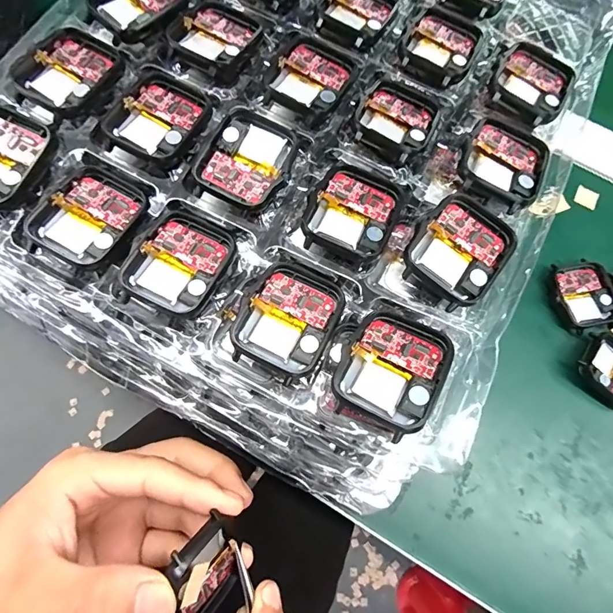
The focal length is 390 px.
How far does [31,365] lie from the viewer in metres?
0.91

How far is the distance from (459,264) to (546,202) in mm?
51

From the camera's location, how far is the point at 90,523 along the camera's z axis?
0.648 feet

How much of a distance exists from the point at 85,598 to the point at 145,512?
0.07m

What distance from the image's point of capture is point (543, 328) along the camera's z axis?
257 mm

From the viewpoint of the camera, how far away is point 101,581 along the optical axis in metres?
0.15

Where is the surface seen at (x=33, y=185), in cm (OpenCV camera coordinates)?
(-12.0, -5.3, 17.1)

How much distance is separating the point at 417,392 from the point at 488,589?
0.517ft

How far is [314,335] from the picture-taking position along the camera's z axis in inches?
6.22

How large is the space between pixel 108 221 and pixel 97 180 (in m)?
0.02

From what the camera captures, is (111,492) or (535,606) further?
(535,606)

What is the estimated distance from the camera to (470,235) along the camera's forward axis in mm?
168

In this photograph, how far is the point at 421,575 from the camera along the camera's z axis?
0.85 metres

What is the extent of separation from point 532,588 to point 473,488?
0.06 m

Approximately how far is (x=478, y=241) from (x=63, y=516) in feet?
0.72

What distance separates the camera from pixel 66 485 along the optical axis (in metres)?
0.17

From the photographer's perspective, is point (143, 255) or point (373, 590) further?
point (373, 590)

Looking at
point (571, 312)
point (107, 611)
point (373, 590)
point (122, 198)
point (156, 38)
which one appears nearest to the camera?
point (107, 611)

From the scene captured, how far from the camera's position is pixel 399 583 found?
2.782ft

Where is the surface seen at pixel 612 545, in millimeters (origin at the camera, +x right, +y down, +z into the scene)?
(176, 137, 224)

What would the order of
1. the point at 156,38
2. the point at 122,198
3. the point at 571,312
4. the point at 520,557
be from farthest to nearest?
the point at 571,312, the point at 520,557, the point at 156,38, the point at 122,198

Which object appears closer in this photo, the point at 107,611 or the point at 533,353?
the point at 107,611

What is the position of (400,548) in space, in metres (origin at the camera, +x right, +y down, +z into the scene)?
(0.054, 0.137, 0.220)
